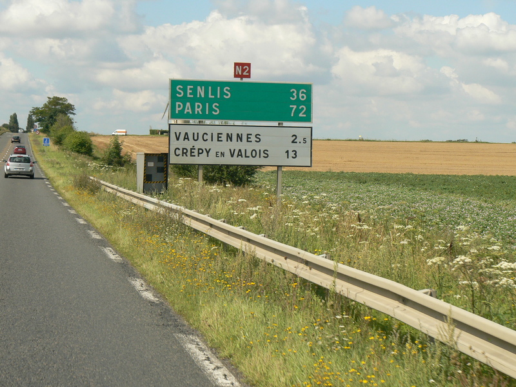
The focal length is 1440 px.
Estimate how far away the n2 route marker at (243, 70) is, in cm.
3340.0
